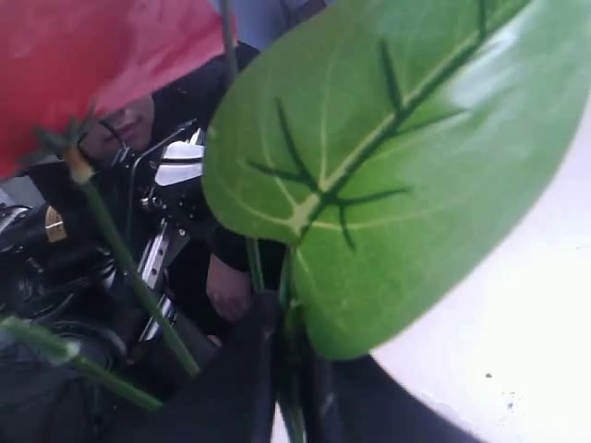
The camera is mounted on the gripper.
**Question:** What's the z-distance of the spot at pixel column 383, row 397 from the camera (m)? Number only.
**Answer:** 0.071

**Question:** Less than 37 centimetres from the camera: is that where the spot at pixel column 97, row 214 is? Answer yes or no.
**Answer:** Yes.

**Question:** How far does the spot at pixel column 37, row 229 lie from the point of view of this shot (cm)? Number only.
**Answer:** 27.9

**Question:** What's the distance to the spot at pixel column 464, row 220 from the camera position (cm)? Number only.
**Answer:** 7.5

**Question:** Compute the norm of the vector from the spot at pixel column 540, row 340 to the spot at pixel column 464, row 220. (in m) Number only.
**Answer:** 0.259

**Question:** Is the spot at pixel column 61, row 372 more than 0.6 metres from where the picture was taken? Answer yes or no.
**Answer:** No.

